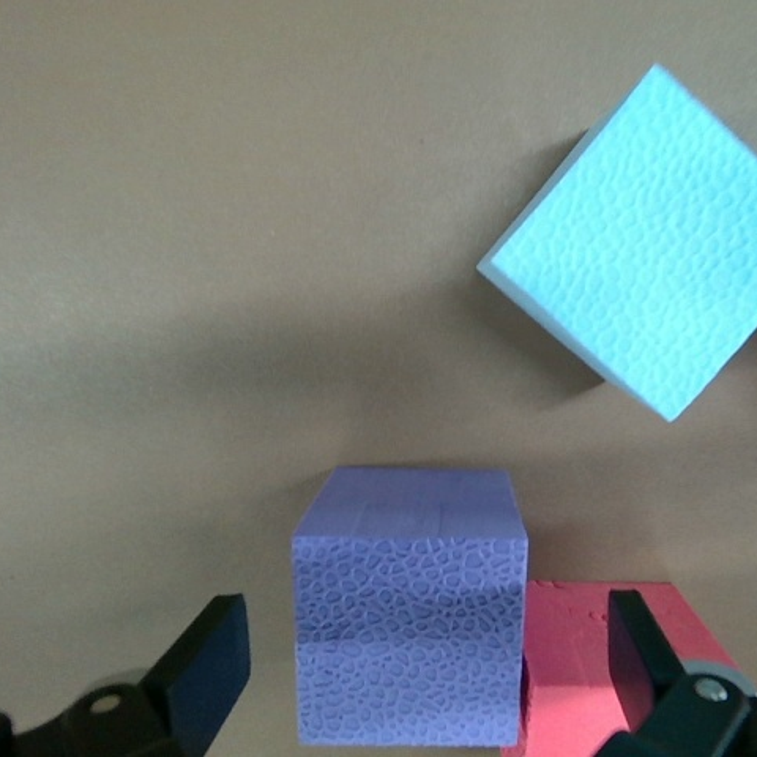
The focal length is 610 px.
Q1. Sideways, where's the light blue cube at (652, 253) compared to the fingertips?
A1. 5.3 centimeters right, roughly.

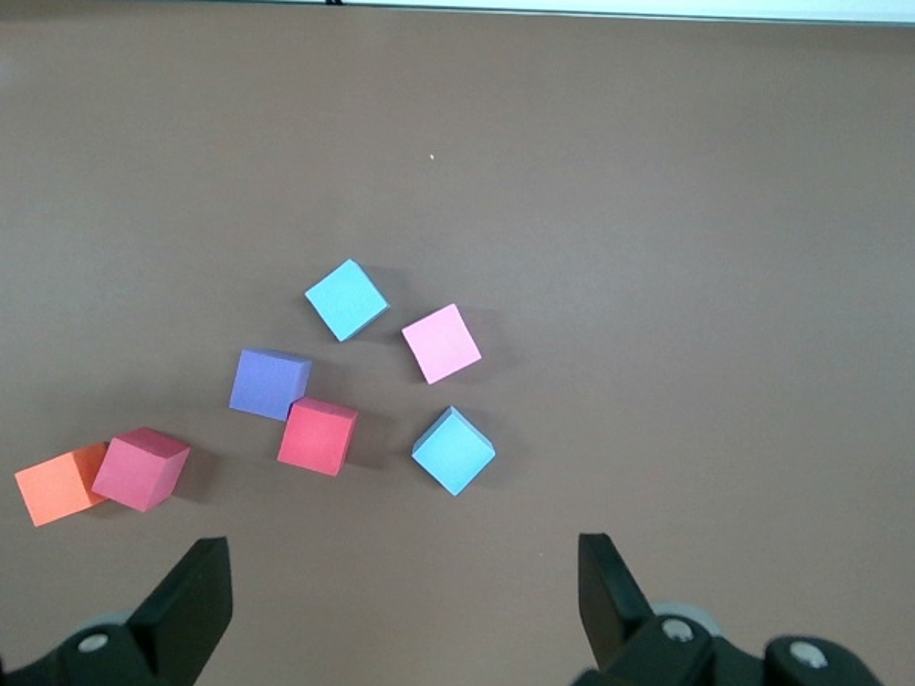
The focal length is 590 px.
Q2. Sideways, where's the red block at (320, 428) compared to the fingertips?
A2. 10.9 centimeters left, roughly.

